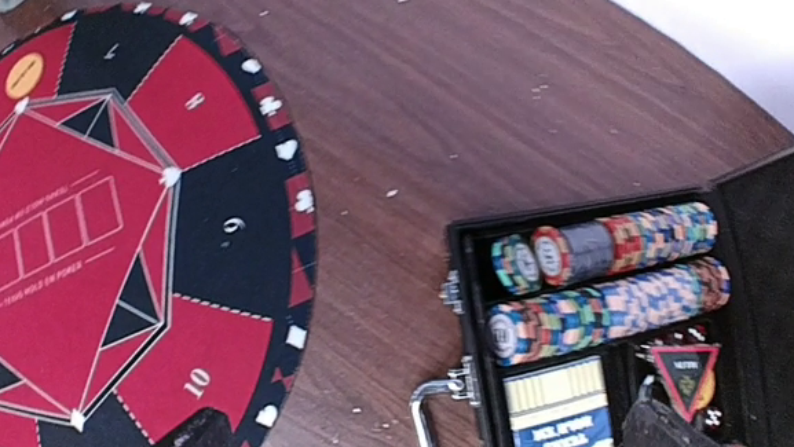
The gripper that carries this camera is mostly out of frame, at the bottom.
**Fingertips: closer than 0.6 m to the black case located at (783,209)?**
yes

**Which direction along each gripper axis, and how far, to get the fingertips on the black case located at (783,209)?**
right: 0.265 m; down: 0.037 m; forward: 0.183 m

